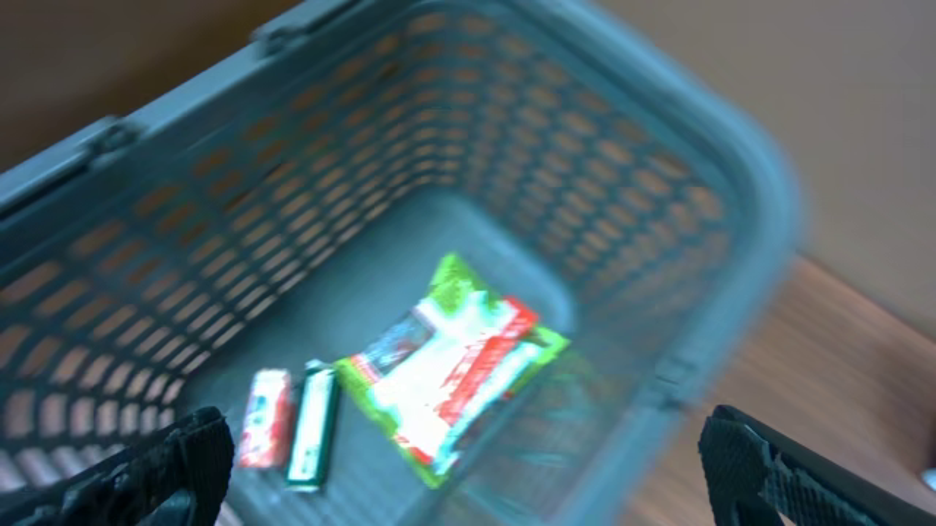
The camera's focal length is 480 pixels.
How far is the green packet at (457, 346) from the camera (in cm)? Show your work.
Actual size ≈ 15.9 cm
Endpoints: (383, 430), (502, 298)
Apparent size = √((502 - 383)² + (430 - 298)²) = 178 px
Distance from the camera = focal length · actual size / apparent size = 480 · 15.9 / 178 = 42.9 cm
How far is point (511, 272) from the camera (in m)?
0.504
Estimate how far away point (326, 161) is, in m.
0.371
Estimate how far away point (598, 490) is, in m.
0.205
